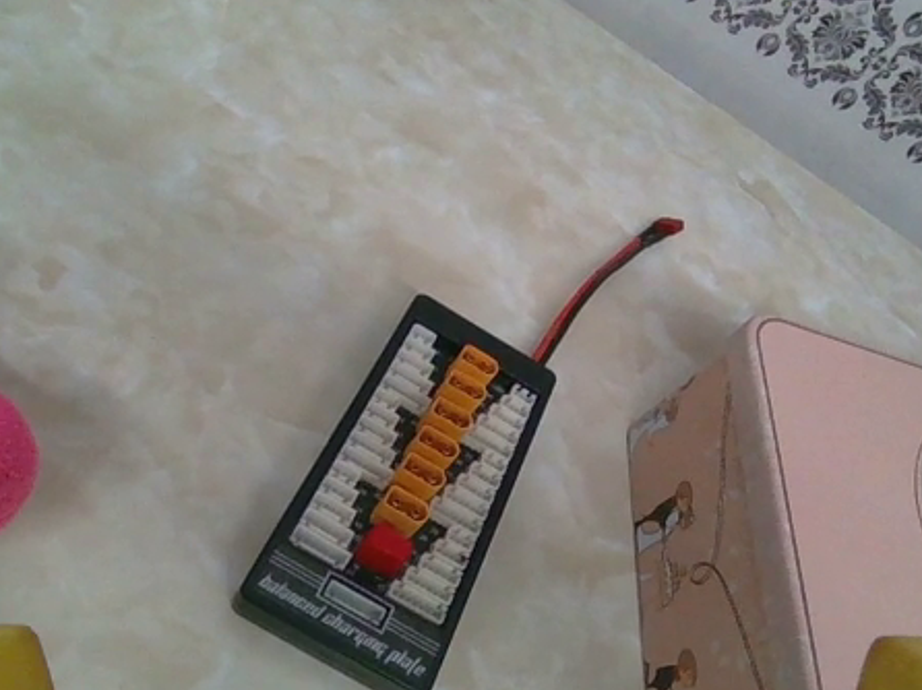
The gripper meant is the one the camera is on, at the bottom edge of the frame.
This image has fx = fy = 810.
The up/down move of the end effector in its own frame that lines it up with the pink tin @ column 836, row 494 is 8.2 centimeters down.
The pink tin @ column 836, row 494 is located 21.2 centimeters from the end effector's fingertips.
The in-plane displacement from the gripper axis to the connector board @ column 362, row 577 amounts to 3.4 centimeters left and 10.5 centimeters down.
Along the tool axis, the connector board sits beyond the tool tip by 13.9 centimeters.
